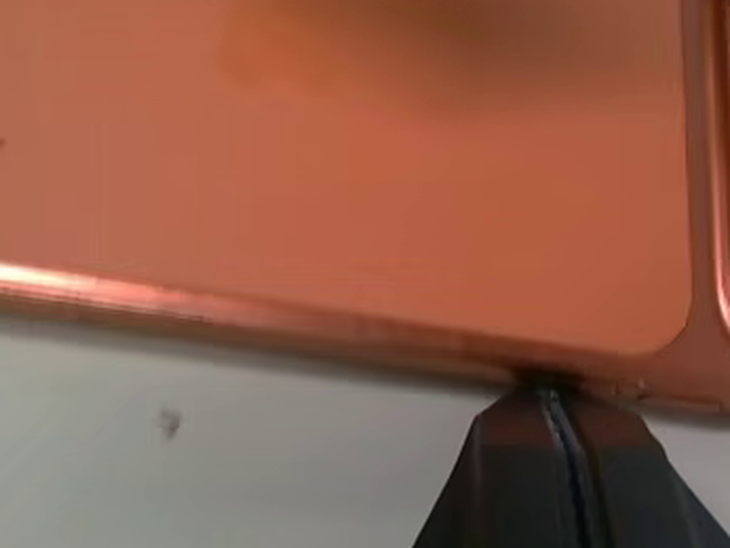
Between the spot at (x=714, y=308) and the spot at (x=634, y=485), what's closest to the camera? The spot at (x=634, y=485).
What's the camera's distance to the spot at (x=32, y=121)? 9.6cm.
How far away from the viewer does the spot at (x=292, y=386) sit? 9.3cm.
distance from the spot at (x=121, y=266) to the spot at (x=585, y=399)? 5.1cm.
